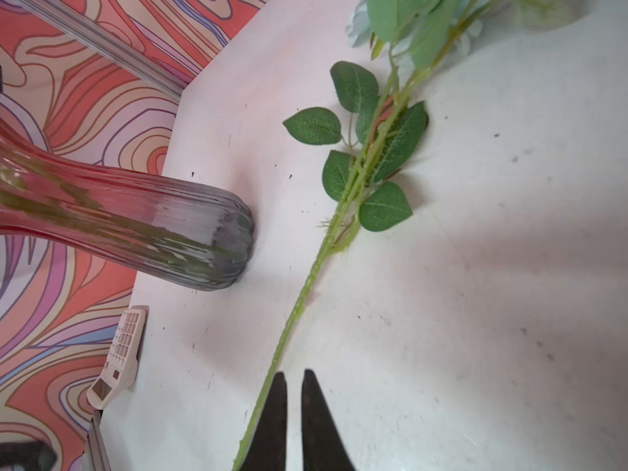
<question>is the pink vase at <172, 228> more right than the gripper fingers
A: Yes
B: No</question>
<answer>B: No</answer>
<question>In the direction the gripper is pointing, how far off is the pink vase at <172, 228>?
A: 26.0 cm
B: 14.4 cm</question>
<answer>B: 14.4 cm</answer>
